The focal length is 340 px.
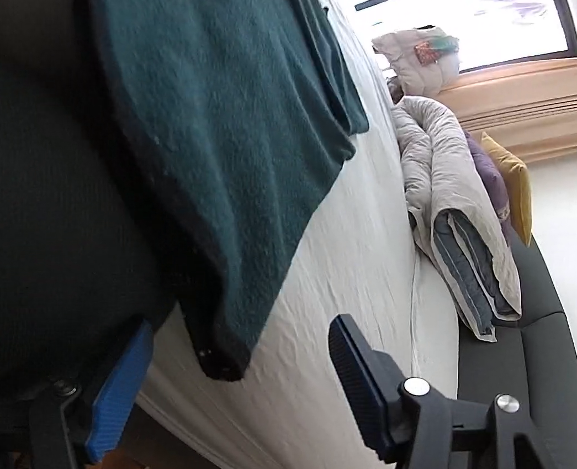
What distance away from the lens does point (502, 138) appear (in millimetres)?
2968

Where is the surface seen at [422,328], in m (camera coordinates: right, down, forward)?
(0.372, 0.254, 0.861)

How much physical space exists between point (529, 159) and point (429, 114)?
253.5 cm

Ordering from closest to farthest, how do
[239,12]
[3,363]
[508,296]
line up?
[3,363] → [239,12] → [508,296]

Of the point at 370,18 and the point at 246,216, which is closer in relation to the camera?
the point at 246,216

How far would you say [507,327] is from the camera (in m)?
1.267

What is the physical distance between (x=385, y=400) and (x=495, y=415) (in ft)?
0.099

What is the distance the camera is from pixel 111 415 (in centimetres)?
6.5

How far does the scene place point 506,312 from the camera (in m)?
1.212

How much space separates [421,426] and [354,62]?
774 millimetres

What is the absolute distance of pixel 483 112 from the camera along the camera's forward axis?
9.447ft

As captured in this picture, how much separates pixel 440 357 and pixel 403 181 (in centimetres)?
56.0

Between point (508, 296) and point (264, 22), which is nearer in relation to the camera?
point (264, 22)

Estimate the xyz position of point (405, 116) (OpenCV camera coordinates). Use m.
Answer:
(0.546, -0.532, 1.440)

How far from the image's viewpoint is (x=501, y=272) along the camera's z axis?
3.630 feet

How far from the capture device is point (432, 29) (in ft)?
8.049

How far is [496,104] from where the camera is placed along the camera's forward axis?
108.97 inches

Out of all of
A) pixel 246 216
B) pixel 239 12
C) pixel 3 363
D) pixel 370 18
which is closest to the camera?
pixel 3 363

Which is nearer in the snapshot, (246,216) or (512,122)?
(246,216)

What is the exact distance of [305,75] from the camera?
0.289 m

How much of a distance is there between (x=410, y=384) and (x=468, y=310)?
126.6 centimetres

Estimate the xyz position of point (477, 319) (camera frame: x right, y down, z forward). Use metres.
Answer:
(0.747, 0.322, 1.158)

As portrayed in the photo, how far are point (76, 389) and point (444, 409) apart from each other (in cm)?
8.7
